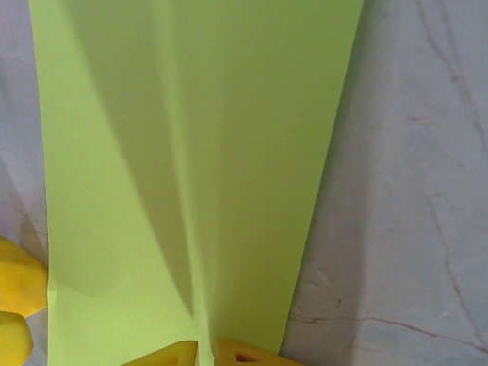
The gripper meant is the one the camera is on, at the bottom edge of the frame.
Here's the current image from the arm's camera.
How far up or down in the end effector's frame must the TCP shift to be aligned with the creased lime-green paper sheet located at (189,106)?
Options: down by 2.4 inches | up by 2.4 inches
up by 2.4 inches
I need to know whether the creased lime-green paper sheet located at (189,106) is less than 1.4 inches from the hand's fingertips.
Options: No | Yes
No
